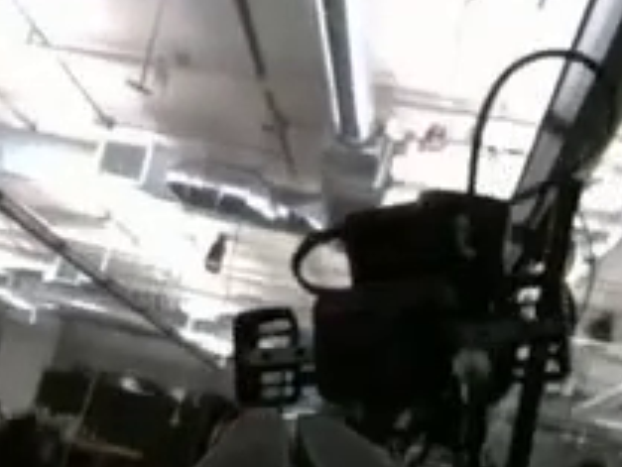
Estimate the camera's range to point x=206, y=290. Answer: 5.76 meters
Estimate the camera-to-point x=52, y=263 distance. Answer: 5.71 meters
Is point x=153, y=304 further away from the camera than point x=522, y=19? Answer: Yes
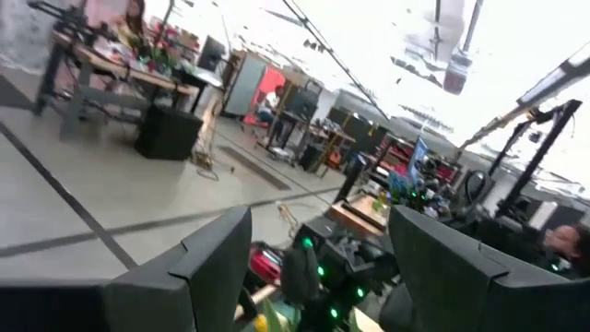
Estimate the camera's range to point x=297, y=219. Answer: 3.55 meters
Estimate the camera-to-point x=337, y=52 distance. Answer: 5.23 meters
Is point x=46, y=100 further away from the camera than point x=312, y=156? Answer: No
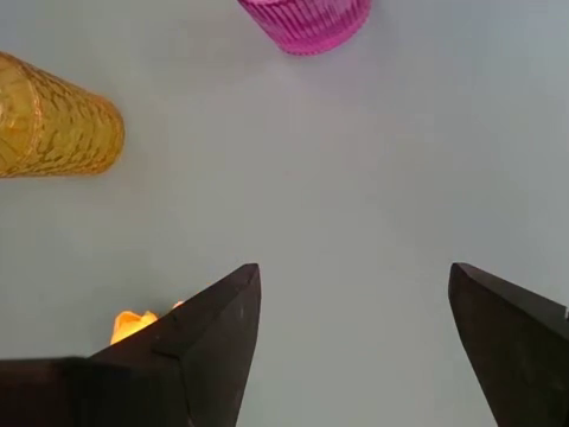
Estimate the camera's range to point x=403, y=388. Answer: 0.24 meters
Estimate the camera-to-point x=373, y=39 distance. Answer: 0.24 meters
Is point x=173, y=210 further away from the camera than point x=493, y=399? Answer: Yes
